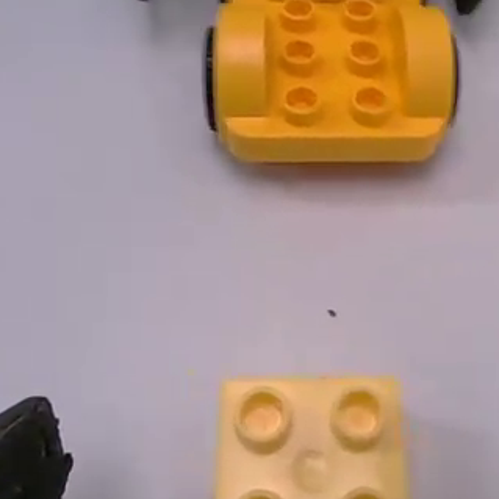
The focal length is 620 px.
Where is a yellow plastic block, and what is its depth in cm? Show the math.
Position in the image: (312, 474)
Edge pixels: (216, 475), (405, 475)
Size in pixels = 405 - 216 = 189 px
True size ~ 3.1 cm
Depth = focal length * true size / size in pixels = 620 * 3.1 / 189 = 10.2 cm
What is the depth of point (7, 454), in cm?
8.0
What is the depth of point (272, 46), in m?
0.152
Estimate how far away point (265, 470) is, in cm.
9.8
